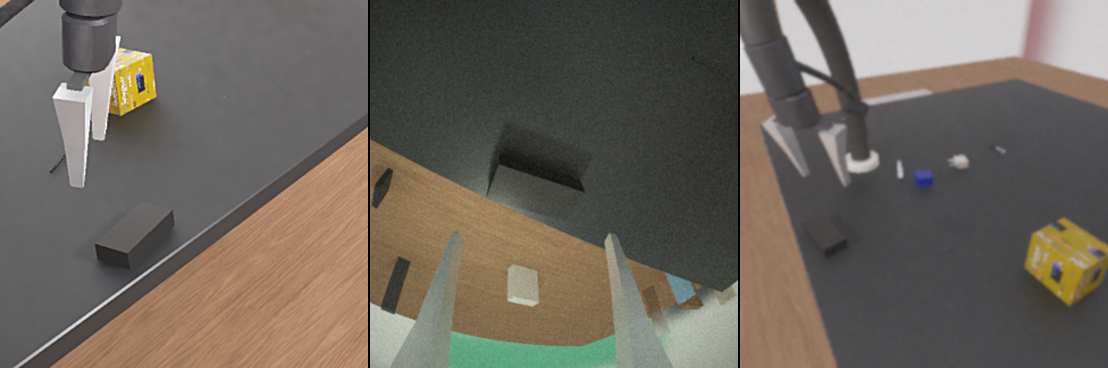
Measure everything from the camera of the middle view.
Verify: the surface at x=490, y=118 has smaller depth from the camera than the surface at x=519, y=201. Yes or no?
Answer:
yes
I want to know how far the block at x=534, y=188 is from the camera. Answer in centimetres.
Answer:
approx. 22.3 cm
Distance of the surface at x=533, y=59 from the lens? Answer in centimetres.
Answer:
approx. 16.9 cm
